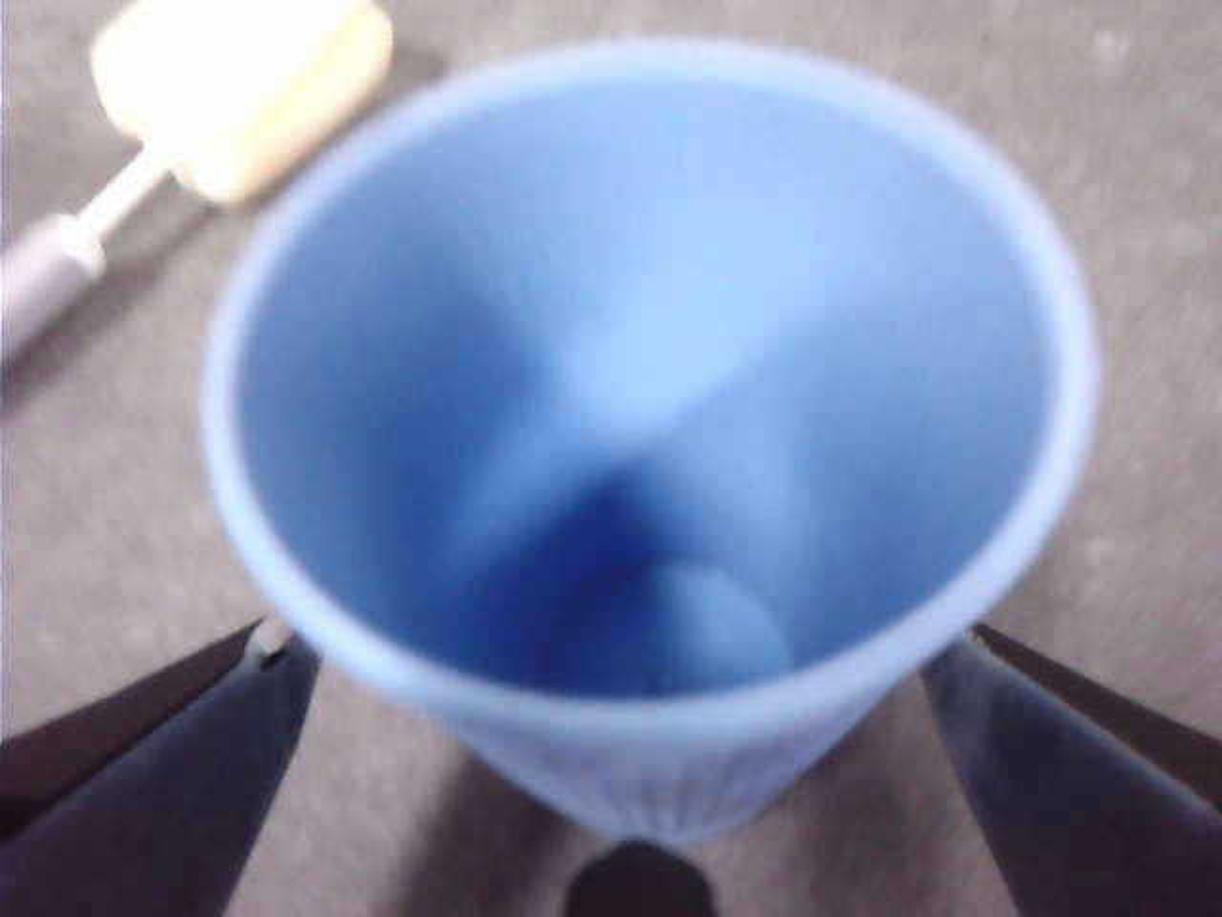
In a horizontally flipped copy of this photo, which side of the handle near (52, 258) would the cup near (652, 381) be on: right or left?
left
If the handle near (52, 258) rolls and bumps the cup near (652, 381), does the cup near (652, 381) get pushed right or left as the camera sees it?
right
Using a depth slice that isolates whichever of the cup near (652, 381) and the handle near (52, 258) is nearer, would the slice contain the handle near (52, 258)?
no
